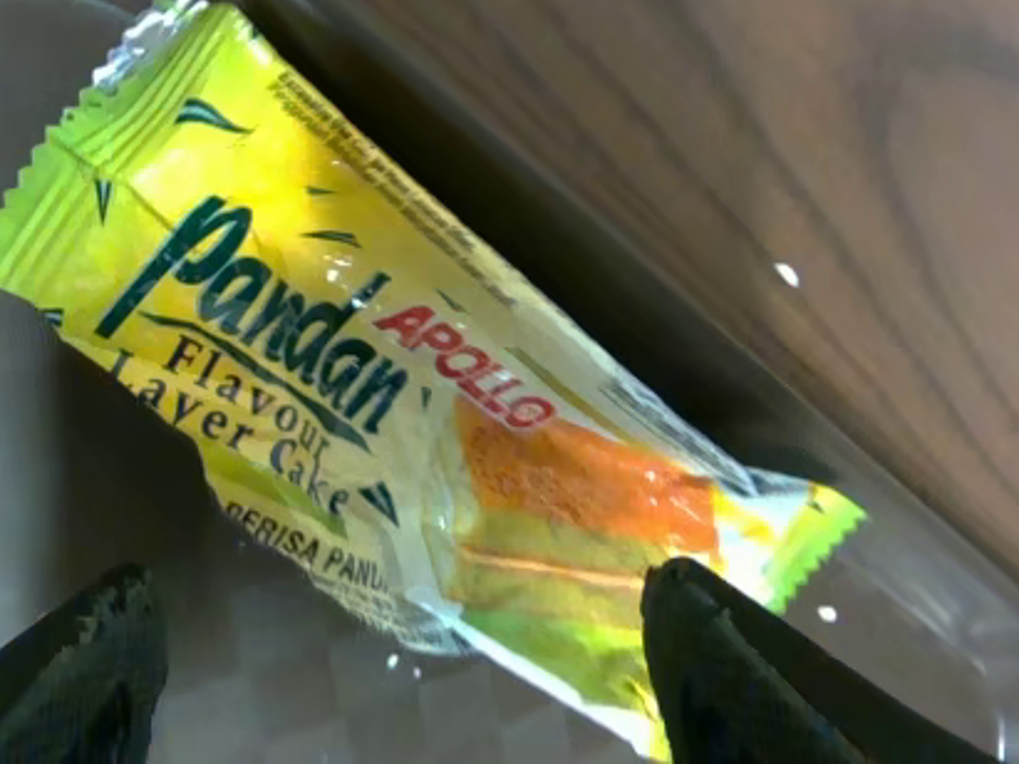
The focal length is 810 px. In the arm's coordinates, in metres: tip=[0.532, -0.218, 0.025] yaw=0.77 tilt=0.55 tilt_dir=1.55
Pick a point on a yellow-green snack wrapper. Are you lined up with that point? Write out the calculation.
Yellow-green snack wrapper: pixel (445, 452)
Going straight down, the gripper lands at: (337, 552)
Error right in the picture ≈ 0.018 m
Error up in the picture ≈ 0.012 m
Picture right, in the arm's axes = (cos(yaw), sin(yaw)) = (cos(0.77), sin(0.77)) = (0.718, 0.696)
Picture up, in the arm's axes = (-sin(yaw), cos(yaw)) = (-0.696, 0.718)
Move = error right * picture right + error up * picture up = 0.018 * (0.718, 0.696) + 0.012 * (-0.696, 0.718) = (0.005, 0.021) m
Target = tip + move = (0.532, -0.218) + (0.005, 0.021) = (0.537, -0.197) m
Length of the move = sqrt(0.005^2 + 0.021^2) = 0.022 m
Lined up (within 0.02 m)? 0.022 >= 0.02, so no
